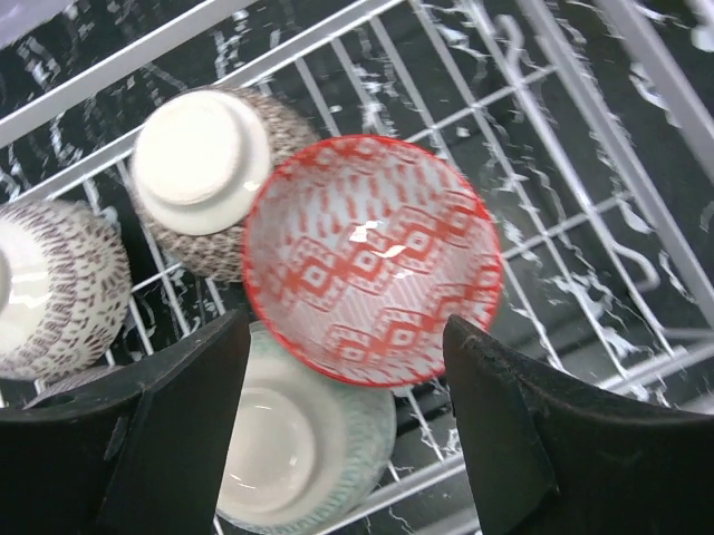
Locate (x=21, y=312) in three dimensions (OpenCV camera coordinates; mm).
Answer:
(-171, 22, 225)

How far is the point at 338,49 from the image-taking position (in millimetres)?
314

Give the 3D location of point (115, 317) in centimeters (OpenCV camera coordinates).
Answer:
(-13.9, 2.8, 25.8)

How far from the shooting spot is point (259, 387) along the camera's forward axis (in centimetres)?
19.1

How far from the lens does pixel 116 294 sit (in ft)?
0.842

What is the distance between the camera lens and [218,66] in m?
0.326

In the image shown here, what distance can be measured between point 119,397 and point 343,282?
165 mm

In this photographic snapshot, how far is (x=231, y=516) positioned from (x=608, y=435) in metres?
0.187

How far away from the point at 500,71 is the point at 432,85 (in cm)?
4.7

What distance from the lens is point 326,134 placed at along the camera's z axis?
0.309m

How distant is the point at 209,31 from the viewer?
33.1 cm

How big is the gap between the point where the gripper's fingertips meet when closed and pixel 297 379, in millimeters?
58

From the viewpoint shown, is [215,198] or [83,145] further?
[83,145]

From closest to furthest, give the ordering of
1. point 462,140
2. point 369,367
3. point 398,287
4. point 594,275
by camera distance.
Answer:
point 369,367 → point 398,287 → point 594,275 → point 462,140

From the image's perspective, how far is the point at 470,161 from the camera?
293 millimetres

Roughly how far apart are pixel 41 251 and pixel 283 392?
157 millimetres

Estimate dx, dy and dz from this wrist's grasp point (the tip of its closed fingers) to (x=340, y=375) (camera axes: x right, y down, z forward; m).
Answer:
(-0.001, 0.023, 0.026)

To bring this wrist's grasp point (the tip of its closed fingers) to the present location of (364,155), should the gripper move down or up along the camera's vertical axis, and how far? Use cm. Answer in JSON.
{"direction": "up", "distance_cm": 7.6}

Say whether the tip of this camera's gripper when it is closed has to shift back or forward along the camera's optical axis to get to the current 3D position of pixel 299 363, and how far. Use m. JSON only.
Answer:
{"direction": "forward", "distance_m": 0.051}

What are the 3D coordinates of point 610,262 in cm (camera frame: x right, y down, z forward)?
(16.6, -0.5, 27.5)

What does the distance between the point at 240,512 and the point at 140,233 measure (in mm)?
215

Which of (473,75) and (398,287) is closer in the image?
(398,287)

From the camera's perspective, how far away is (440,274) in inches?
9.15

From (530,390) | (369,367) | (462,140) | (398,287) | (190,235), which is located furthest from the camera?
(462,140)

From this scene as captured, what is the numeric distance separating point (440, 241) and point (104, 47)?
31.1 centimetres

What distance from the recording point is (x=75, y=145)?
33.6 cm

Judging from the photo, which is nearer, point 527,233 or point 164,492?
point 164,492
